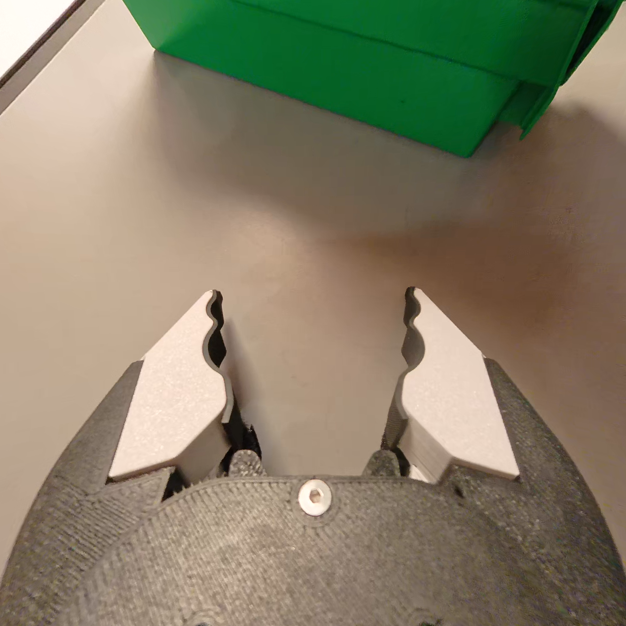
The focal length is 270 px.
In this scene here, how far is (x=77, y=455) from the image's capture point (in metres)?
0.06

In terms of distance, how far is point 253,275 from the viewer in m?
0.16

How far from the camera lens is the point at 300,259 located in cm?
16.4

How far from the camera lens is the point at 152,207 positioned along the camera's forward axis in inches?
7.21

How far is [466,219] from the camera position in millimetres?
161

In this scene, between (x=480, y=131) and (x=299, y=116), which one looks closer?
(x=480, y=131)

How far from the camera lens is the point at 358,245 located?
0.535 feet

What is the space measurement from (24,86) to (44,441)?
28.4cm

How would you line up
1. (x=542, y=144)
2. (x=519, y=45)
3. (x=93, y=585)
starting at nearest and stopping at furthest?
(x=93, y=585) < (x=519, y=45) < (x=542, y=144)

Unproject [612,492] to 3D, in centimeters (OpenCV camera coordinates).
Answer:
(13.5, 8.0, 11.9)

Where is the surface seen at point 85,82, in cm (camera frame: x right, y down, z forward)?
(-18.4, -18.8, 22.1)

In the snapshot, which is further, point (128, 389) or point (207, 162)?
point (207, 162)

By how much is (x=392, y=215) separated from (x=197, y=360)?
0.457 ft

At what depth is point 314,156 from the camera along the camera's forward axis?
183mm

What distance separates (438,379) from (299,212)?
133mm

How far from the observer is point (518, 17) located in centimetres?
10.2

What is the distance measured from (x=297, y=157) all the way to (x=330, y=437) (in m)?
0.18
